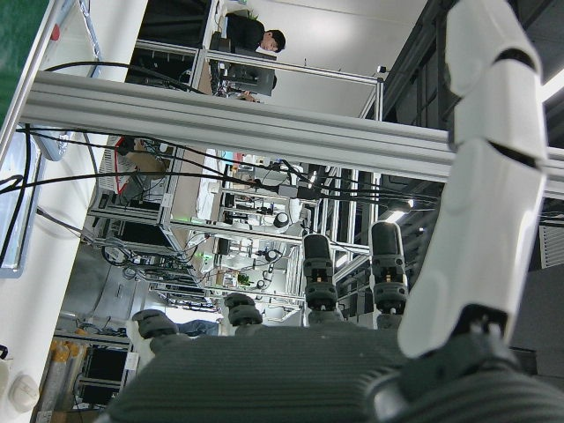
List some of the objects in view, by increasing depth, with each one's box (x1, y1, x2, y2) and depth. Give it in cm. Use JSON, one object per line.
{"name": "green board", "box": [0, 0, 49, 126], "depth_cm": 31.7}
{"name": "aluminum profile bar", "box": [0, 0, 63, 166], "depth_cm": 35.0}
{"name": "aluminum profile bar", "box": [21, 72, 564, 199], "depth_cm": 47.0}

